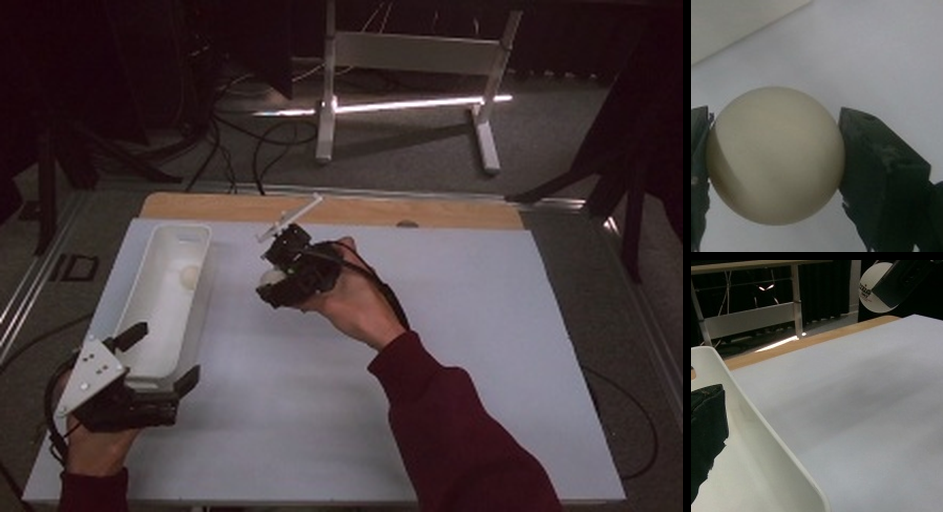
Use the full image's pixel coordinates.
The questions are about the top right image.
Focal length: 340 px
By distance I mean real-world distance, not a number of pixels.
What's the straight distance from pixel (781, 147) over to pixel (934, 172)? Tell me briefly. About 243 mm, straight-line.
Estimate the camera's range to the cream ball seen at (773, 155). Answer in a sentence. The camera is 73 mm from the cream ball seen at (773, 155).
What distance is pixel (711, 224) from the camera at? Tell me briefly. Estimated at 243 mm.
